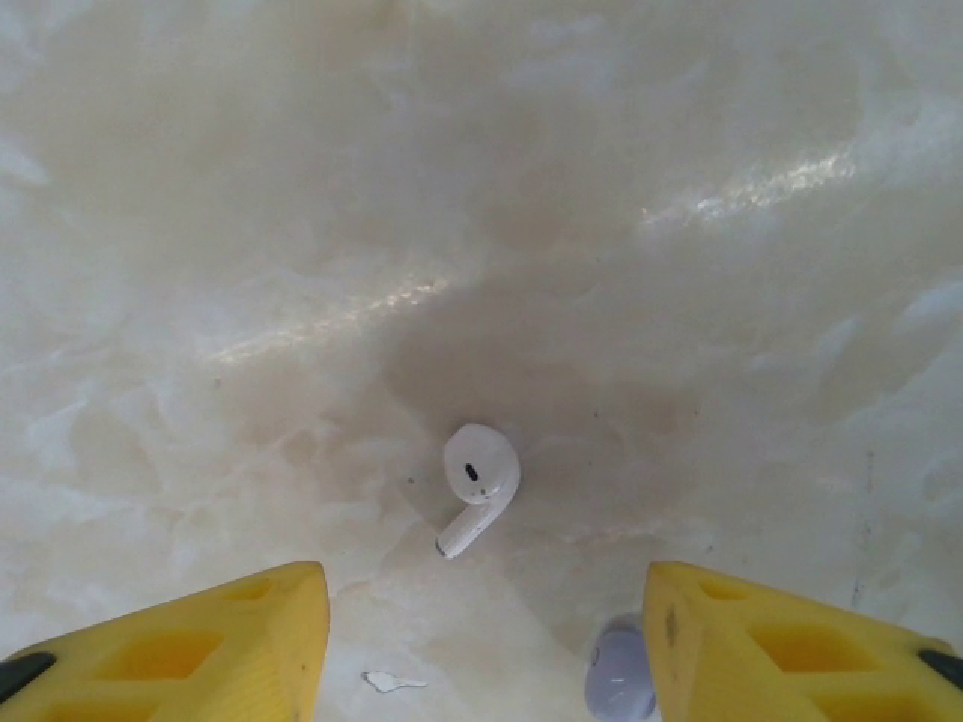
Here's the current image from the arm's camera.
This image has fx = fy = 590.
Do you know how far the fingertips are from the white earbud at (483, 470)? 35 mm
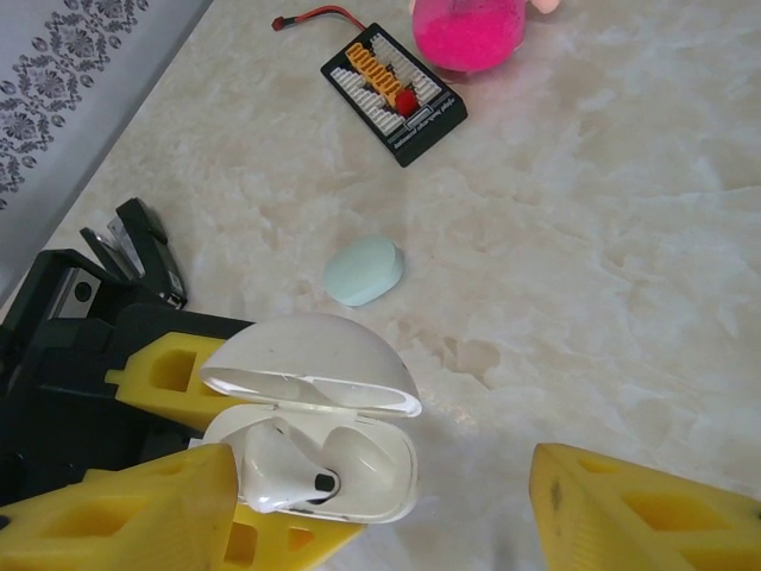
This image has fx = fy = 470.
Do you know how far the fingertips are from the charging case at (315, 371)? 24 mm
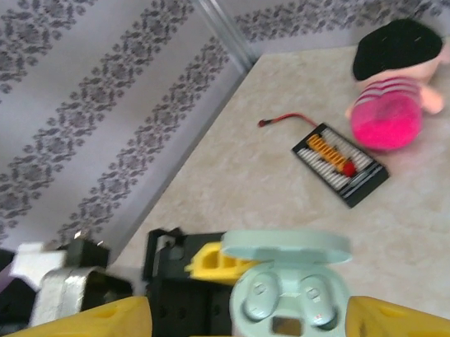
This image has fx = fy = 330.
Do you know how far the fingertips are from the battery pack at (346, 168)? 362 mm
